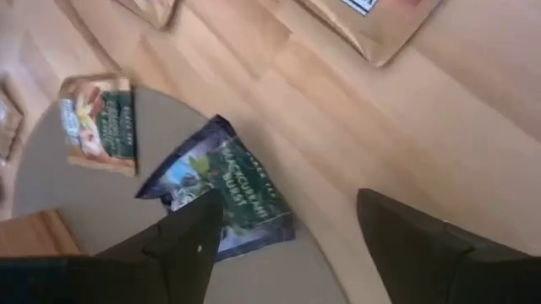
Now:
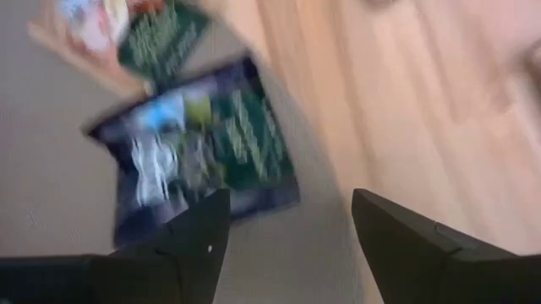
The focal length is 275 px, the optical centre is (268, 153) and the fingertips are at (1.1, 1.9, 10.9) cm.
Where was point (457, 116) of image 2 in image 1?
[255, 73]
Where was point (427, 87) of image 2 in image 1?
[226, 65]
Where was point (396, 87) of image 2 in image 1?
[209, 81]
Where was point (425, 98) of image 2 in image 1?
[229, 75]
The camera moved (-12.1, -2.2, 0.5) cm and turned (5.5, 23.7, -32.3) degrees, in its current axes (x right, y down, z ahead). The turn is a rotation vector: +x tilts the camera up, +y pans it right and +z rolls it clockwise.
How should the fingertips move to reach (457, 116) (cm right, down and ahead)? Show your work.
Match in image 1: (255, 73)
Lens distortion: small
Corrected for the turn = (255, 73) rotated by (-5.5, -23.7, 32.3) degrees = (182, 68)
Disparity in x = 182 - 457 = -275 px
Pixels from centre = 182 - 268 = -86 px
Depth = (focal length * move right - pixels from centre * move ahead) / disparity = (275 * (-12.1) - (-86) * 0.5) / (-275) = (-3327.5 - (-43)) / (-275) = -3284.5 / (-275) = 11.9 cm
Right of the camera: about 8.3 cm
Down from the camera: about -1.7 cm
Offset = (right, down, depth) - fingertips = (8.3, -1.7, 11.9) - (1.1, 1.9, 10.9) = (7.2, -3.6, 1.0) cm
Between the fingers? no
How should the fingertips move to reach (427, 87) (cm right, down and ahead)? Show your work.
Match in image 1: (226, 65)
Lens distortion: small
Corrected for the turn = (226, 65) rotated by (-5.5, -23.7, 32.3) degrees = (160, 41)
Disparity in x = 160 - 427 = -267 px
Pixels from centre = 160 - 268 = -108 px
Depth = (focal length * move right - pixels from centre * move ahead) / disparity = (275 * (-12.1) - (-108) * 0.5) / (-267) = (-3327.5 - (-54)) / (-267) = -3273.5 / (-267) = 12.3 cm
Right of the camera = (x - centre x) * depth / focal length = (427 - 268) * 12.3 / 275 = 7.1 cm
Down from the camera = (y - centre y) * depth / focal length = (87 - 153) * 12.3 / 275 = -3.0 cm
Offset = (right, down, depth) - fingertips = (7.1, -3.0, 12.3) - (1.1, 1.9, 10.9) = (6.0, -4.9, 1.4) cm
Between the fingers? no
